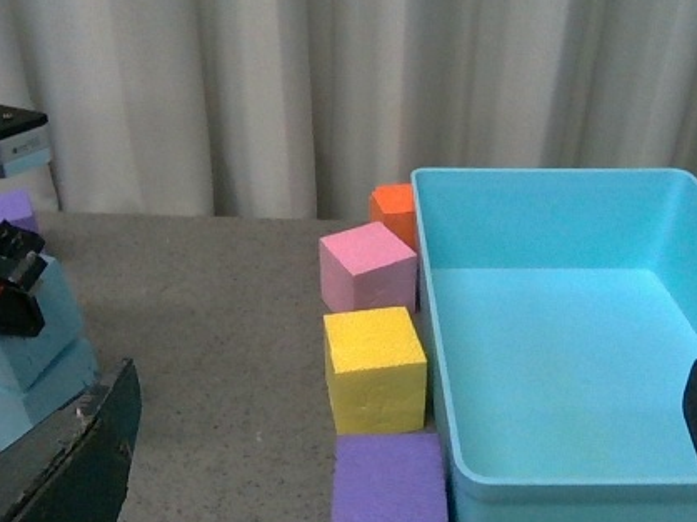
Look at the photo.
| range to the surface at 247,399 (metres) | 0.486 |
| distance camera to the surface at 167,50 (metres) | 0.627 |
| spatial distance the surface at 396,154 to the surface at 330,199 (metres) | 0.104 |
